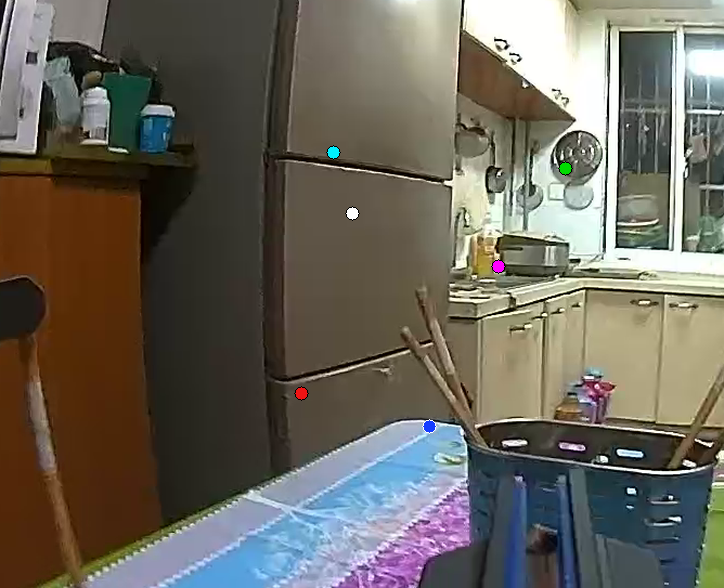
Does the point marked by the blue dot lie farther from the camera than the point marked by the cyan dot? No.
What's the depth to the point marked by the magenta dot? 3234 mm.
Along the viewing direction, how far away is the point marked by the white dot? 1196 mm.
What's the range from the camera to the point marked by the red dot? 1098 mm.
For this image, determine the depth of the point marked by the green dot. 3575 mm.
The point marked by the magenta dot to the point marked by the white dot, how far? 2151 mm.
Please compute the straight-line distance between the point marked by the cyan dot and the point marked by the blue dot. 505 mm.
